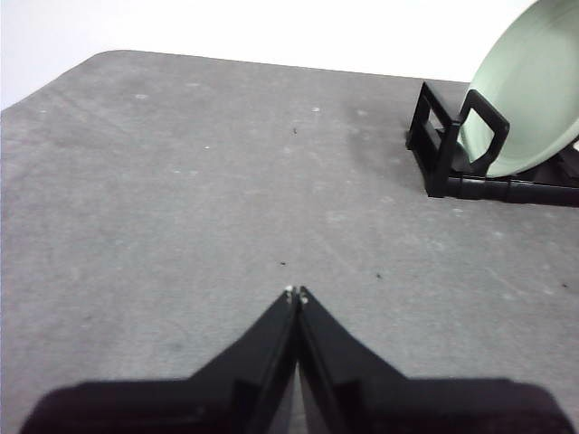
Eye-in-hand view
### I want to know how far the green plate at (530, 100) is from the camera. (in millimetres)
Approx. 426 millimetres.

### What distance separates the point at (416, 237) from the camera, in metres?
Approx. 0.355 metres.

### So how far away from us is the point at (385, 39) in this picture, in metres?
Approx. 0.719 metres.

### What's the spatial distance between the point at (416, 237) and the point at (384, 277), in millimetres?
Approx. 65 millimetres.

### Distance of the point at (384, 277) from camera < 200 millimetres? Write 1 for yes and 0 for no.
0

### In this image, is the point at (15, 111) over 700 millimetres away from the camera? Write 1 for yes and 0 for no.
0

